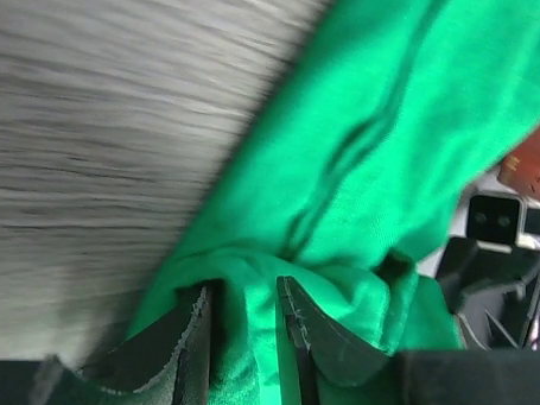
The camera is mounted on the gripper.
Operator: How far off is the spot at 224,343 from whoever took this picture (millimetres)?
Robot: Roughly 138mm.
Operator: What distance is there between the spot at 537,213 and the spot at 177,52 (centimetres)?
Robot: It's about 36.5cm.
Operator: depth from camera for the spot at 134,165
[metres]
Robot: Looks like 0.108m.
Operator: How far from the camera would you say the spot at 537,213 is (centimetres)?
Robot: It's about 37.6cm away.
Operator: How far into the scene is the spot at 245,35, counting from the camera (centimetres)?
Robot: About 11.0cm.
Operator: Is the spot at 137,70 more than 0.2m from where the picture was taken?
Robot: No.
